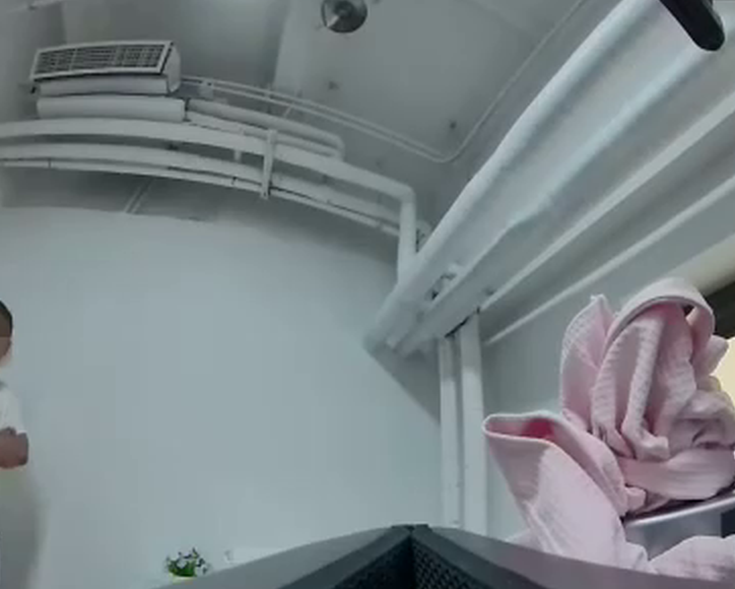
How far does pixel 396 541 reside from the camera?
0.078 meters

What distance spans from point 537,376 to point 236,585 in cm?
95.9

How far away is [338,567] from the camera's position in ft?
0.201

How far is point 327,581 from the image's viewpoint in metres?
0.054

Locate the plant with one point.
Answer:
(185, 561)

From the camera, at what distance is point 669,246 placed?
1.941 feet

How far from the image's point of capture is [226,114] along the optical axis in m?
1.088

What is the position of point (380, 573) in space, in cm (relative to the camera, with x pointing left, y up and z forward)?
(-0.1, -8.1, 6.6)

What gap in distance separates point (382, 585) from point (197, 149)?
4.321 ft

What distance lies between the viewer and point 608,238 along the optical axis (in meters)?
0.786

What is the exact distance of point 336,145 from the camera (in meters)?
1.131

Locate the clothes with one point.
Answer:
(642, 393)

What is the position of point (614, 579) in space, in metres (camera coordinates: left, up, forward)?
(-0.059, -0.065, 0.038)

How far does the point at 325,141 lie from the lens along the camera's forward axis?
3.720ft

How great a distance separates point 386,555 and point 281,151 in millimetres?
1135

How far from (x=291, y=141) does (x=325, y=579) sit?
3.946 ft
